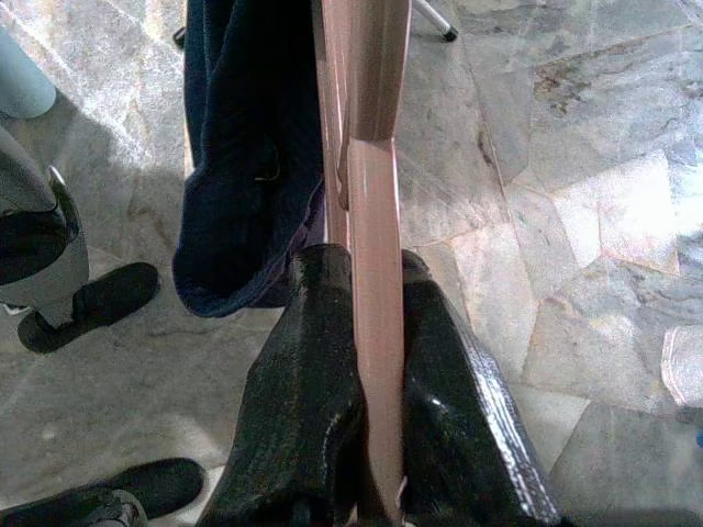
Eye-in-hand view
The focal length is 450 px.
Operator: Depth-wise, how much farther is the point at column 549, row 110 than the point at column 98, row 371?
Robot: 40.0 cm
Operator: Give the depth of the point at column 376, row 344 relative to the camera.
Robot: 6.0 cm
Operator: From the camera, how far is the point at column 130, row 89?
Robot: 79.2 cm
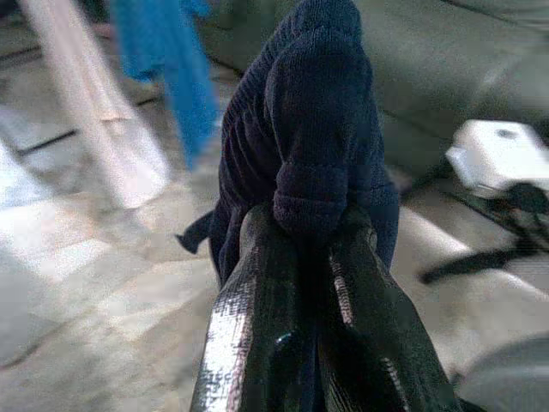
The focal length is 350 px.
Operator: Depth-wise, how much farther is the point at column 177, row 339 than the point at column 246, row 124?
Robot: 73.8 cm
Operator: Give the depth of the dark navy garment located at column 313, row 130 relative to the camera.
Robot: 7.3 cm
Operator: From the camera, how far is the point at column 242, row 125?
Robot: 10.7 cm
